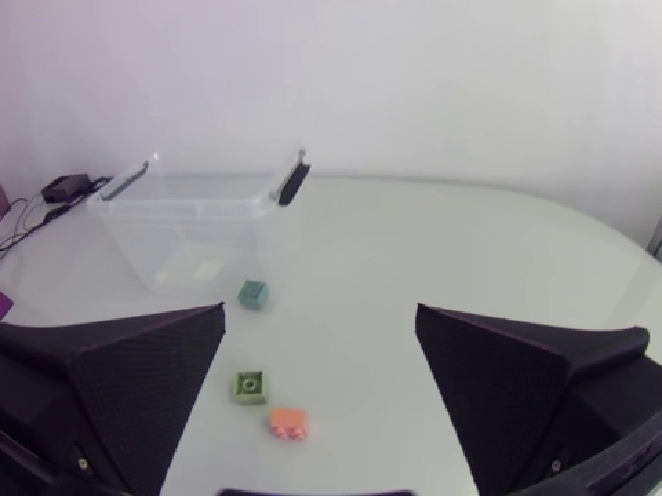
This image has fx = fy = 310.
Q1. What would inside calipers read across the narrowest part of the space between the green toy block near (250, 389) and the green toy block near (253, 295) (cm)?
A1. 10.7

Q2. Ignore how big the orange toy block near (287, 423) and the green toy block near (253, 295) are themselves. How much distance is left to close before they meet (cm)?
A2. 16.1

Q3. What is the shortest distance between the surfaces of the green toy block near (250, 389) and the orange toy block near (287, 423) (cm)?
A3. 2.5

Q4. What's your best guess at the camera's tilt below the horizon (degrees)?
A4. 38

